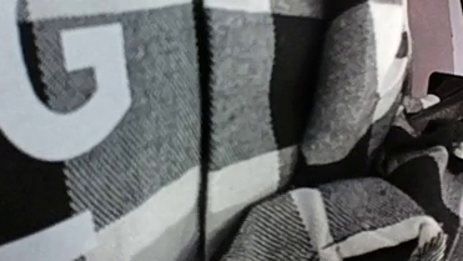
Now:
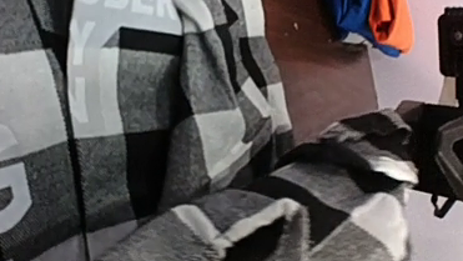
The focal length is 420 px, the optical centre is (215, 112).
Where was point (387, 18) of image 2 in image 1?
out of view
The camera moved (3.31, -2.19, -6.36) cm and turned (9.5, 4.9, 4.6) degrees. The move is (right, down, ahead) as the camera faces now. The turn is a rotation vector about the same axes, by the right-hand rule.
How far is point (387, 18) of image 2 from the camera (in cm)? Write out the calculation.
Match in image 1: out of view, so can't triangulate
Depth by eye ≈ 44.5 cm
